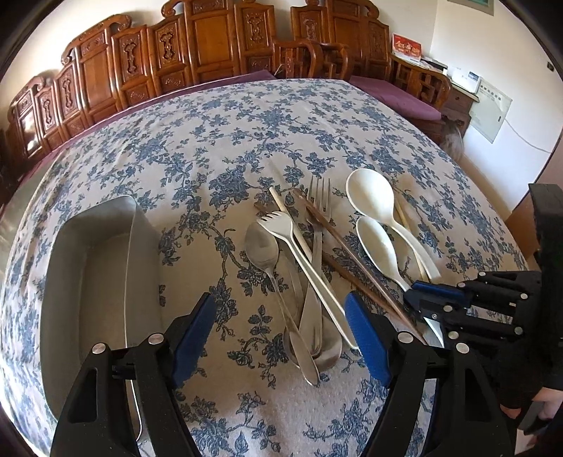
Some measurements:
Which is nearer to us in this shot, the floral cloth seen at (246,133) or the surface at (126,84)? The floral cloth seen at (246,133) is closer.
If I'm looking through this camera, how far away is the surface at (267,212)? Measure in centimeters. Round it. Somewhere near 22 cm.
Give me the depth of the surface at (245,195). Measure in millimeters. It's roughly 236 mm from the lens.
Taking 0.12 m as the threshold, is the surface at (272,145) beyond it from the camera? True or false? true
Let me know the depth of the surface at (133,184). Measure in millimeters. Estimated at 253 mm.
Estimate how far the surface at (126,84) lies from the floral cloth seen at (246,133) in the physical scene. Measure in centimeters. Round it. Roughly 114 cm in a straight line.
